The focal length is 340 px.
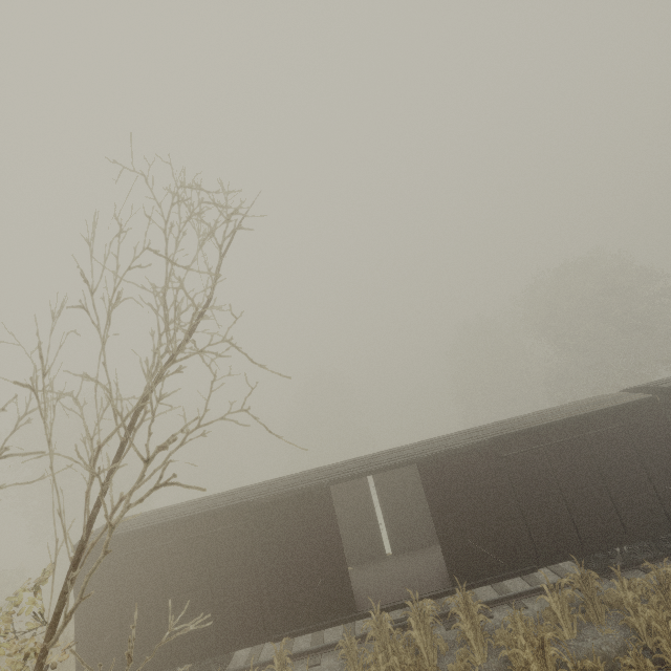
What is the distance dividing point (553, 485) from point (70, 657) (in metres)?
20.2

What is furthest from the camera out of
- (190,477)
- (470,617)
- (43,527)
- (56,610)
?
(190,477)

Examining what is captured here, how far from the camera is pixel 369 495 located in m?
13.3

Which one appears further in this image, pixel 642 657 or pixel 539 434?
pixel 539 434

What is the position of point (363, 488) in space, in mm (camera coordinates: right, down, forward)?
(1105, 6067, 13344)

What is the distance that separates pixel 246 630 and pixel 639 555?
38.1 ft

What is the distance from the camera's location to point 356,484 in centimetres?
1338

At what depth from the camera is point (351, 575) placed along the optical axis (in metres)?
11.9

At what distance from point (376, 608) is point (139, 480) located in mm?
8913

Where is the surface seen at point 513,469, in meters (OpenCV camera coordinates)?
(5.42, 4.07, 10.23)

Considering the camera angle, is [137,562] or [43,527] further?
[43,527]

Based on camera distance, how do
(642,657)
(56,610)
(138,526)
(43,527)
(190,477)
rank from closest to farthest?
(56,610) < (642,657) < (138,526) < (43,527) < (190,477)

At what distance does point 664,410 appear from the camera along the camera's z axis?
37.4 feet

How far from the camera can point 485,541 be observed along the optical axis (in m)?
9.71

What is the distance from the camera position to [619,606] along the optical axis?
9.02 metres

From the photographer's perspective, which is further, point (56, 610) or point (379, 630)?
point (379, 630)

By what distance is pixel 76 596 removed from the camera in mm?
9758

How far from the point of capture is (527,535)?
9734mm
